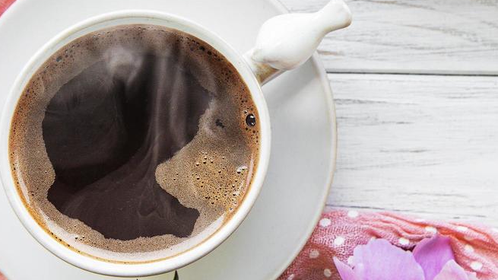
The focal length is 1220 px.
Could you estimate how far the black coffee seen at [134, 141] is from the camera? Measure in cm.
approx. 46.4 centimeters

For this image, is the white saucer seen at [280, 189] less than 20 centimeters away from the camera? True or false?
false

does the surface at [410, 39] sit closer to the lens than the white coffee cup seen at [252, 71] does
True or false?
false

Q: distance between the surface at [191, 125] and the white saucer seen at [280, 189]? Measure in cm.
approx. 4.2 centimeters

